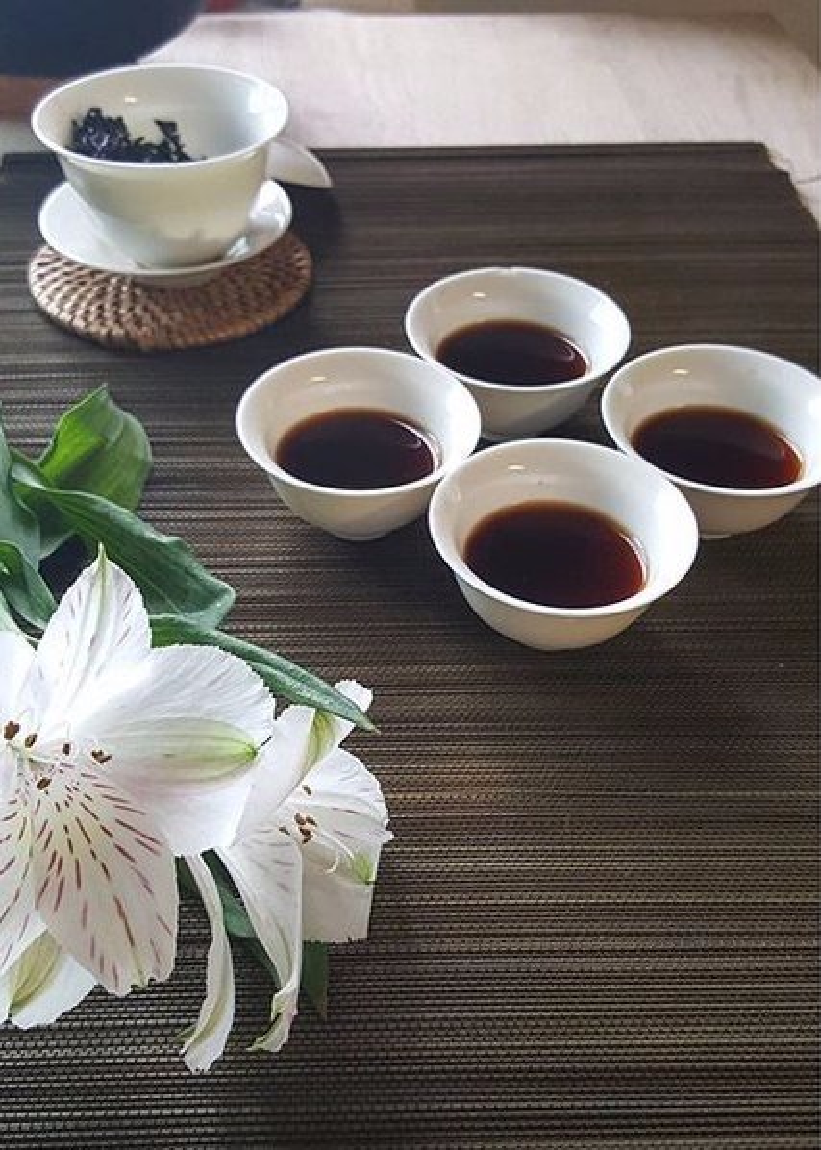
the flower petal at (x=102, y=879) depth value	14.8 inches
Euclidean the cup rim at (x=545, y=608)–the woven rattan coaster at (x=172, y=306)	7.3 inches
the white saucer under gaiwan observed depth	24.3 inches
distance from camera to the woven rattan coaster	24.1 inches
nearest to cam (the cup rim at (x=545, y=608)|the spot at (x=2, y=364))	The cup rim at (x=545, y=608)
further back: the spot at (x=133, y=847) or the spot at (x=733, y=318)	The spot at (x=733, y=318)
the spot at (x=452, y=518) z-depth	20.1 inches
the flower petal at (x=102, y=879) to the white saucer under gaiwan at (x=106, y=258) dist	11.4 inches
